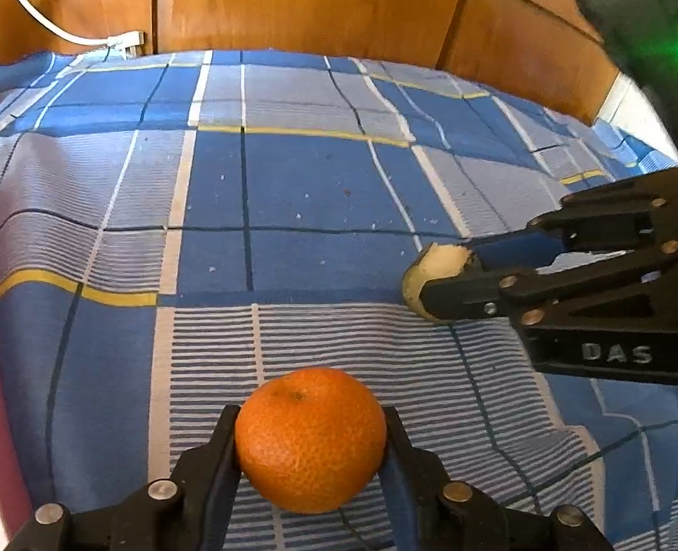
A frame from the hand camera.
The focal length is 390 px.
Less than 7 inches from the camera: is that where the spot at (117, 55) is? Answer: nope
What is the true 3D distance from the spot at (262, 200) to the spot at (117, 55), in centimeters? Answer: 33.7 centimeters
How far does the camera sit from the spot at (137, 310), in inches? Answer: 5.8 inches
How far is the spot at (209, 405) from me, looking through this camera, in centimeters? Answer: 12.9 centimeters
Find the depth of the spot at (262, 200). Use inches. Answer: 8.5 inches
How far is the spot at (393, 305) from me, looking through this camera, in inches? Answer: 7.2 inches
